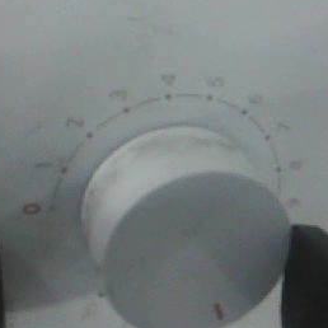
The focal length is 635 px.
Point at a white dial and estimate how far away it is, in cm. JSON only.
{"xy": [184, 244], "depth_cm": 11.4}
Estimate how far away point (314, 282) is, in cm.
10.1
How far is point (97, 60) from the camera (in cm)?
11.3
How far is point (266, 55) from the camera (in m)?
0.12
